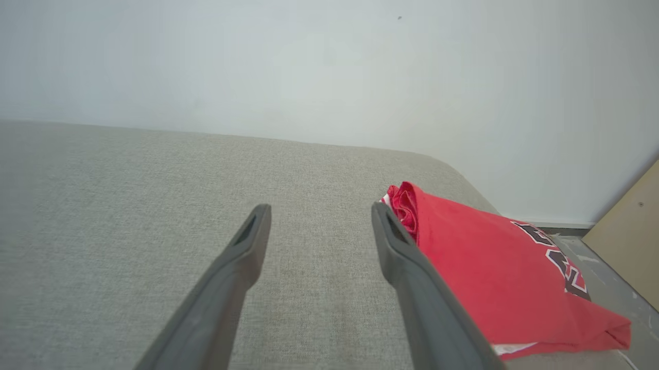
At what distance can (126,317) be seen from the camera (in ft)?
0.522

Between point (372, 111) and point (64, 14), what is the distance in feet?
1.908

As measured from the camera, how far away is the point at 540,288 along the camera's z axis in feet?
0.663

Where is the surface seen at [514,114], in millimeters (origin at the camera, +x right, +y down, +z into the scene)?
(428, -209, 570)

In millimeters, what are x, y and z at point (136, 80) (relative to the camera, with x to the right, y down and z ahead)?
(-370, -237, 469)

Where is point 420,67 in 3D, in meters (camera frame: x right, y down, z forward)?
(0.184, -0.277, 0.503)

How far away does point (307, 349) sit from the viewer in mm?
164

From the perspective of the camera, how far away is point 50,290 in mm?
162

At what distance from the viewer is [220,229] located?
22.3cm

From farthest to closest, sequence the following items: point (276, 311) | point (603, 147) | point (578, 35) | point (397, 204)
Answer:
1. point (603, 147)
2. point (578, 35)
3. point (397, 204)
4. point (276, 311)

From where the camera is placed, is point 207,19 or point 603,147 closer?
point 207,19

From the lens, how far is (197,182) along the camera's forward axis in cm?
27.1

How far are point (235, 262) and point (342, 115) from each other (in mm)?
516

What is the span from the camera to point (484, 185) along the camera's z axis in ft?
2.251

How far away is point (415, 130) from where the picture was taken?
580mm

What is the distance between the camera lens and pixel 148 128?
0.524 m

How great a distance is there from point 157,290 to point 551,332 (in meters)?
0.288

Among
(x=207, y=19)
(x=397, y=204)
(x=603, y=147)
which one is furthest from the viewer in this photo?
(x=603, y=147)

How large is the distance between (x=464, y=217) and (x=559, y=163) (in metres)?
0.642

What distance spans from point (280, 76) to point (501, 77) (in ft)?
1.518

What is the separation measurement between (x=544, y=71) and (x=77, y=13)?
2.948 feet

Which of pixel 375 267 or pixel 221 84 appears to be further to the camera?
pixel 221 84

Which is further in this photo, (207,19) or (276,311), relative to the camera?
(207,19)
